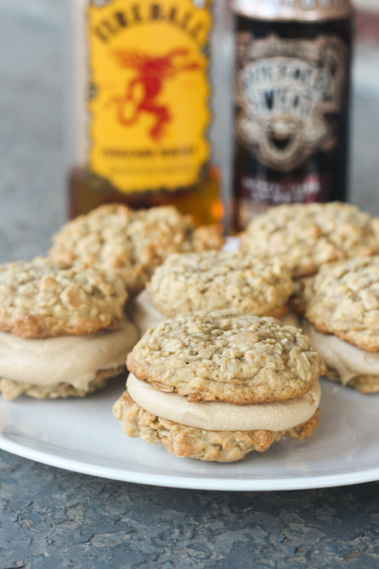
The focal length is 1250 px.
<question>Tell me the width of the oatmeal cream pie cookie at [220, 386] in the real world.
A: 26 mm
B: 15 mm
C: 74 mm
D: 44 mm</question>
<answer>C: 74 mm</answer>
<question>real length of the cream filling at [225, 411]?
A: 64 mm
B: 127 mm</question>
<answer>A: 64 mm</answer>
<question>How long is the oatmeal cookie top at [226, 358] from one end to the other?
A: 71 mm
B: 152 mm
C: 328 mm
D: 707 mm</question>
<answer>A: 71 mm</answer>
